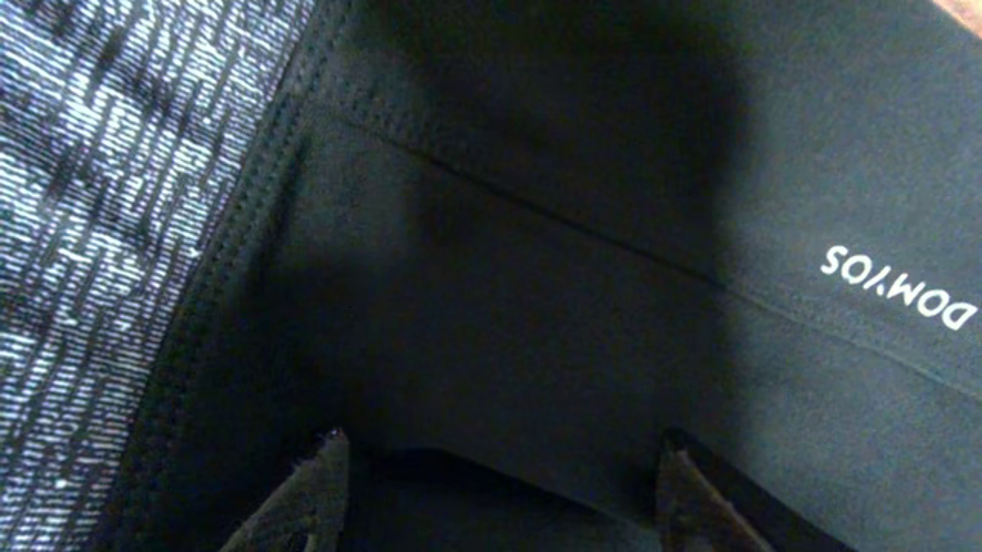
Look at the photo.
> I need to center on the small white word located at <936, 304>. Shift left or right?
right
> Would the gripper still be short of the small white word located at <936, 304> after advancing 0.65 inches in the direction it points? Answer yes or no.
yes
